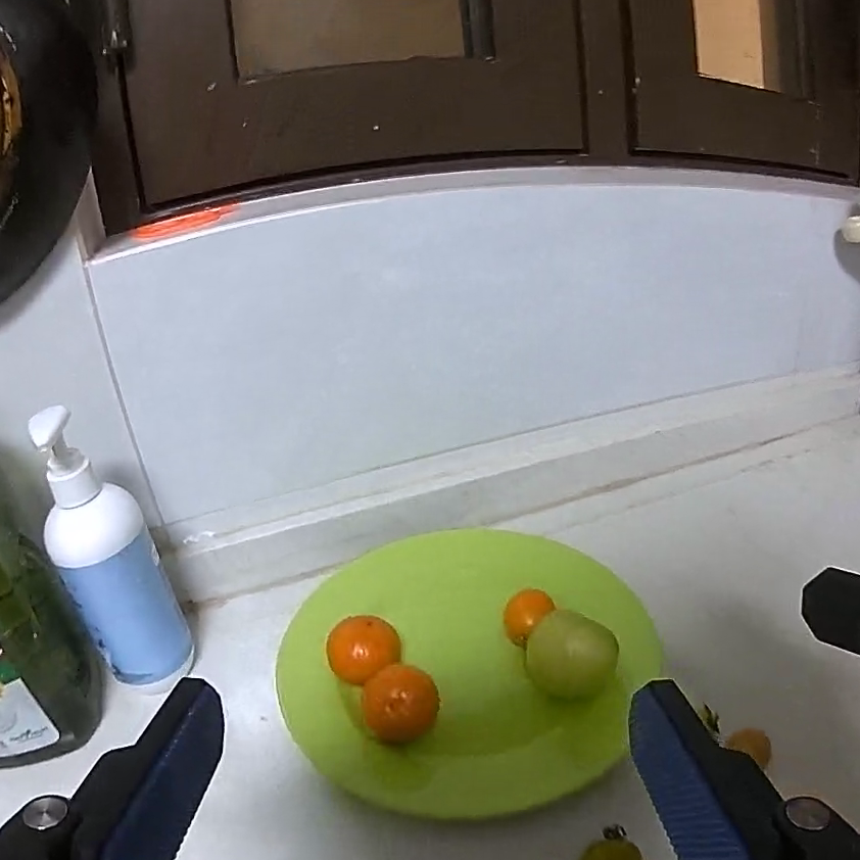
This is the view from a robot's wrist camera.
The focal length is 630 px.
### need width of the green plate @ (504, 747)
About 21.9 centimetres across.

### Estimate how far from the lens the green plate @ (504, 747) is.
31.6 centimetres from the camera.

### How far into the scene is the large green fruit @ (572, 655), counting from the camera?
The large green fruit @ (572, 655) sits about 31.5 centimetres away.

